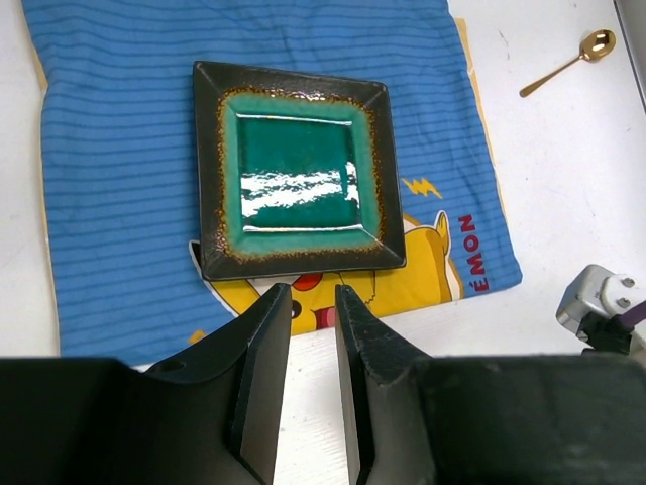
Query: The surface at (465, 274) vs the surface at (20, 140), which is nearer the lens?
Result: surface at (20, 140)
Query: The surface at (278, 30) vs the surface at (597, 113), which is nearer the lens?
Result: surface at (278, 30)
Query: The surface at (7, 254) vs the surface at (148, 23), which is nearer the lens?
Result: surface at (7, 254)
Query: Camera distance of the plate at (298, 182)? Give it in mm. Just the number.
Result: 398
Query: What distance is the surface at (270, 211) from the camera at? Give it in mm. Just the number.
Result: 382
